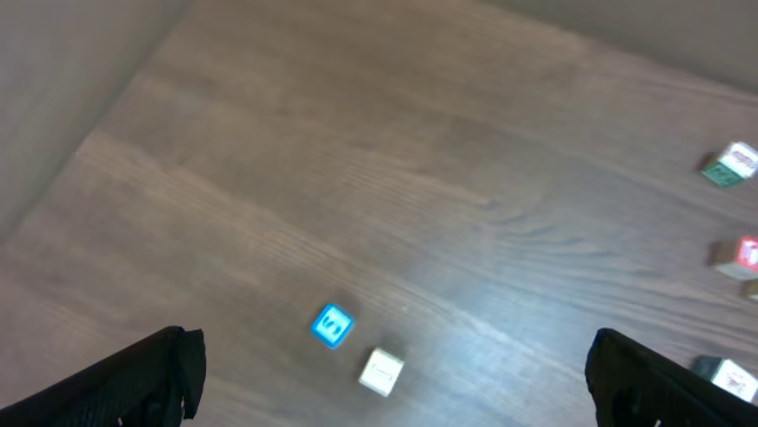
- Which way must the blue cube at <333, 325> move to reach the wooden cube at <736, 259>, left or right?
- Right.
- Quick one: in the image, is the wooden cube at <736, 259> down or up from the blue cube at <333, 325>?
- Up.
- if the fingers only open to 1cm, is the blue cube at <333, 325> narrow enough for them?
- Nope.
